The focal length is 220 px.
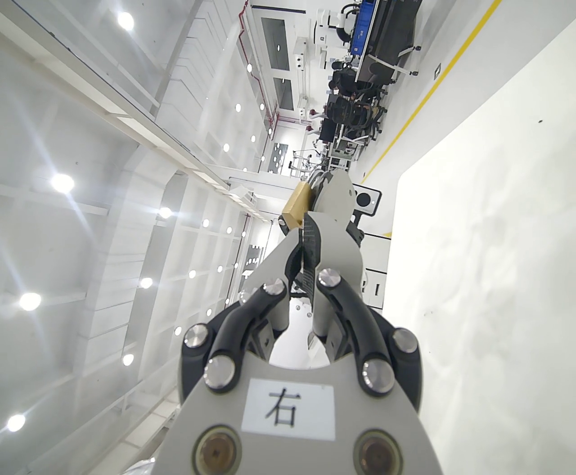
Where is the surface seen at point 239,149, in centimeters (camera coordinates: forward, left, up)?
(694.9, 170.5, 253.9)

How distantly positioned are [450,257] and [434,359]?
0.180 meters

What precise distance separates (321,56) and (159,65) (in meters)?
4.163

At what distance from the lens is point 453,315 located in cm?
34.1

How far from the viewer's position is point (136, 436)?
439.5cm

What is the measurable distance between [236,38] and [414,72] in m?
4.679

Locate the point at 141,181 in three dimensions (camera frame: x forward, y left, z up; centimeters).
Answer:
(399.8, 290.8, 86.7)

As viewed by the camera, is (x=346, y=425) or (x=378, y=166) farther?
(x=378, y=166)

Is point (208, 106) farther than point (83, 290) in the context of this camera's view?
Yes

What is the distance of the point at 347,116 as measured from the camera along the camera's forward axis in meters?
4.940

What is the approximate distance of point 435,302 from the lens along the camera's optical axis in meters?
0.393

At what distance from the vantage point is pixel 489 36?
141.8cm

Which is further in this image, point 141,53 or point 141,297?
point 141,297

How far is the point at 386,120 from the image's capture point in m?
4.194

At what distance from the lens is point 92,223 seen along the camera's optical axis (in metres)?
3.455

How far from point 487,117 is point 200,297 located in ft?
25.157

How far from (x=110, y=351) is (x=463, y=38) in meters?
7.111

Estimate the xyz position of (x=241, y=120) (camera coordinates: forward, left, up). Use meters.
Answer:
(6.846, 1.621, 3.429)

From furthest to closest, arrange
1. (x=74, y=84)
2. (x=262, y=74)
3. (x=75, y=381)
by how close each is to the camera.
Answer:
(x=262, y=74) → (x=75, y=381) → (x=74, y=84)

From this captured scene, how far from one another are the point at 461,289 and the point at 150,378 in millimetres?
7267

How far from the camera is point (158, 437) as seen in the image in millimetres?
4569

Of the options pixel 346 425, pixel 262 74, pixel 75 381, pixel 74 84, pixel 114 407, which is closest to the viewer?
pixel 346 425

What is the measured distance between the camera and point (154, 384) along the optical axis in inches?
208.74
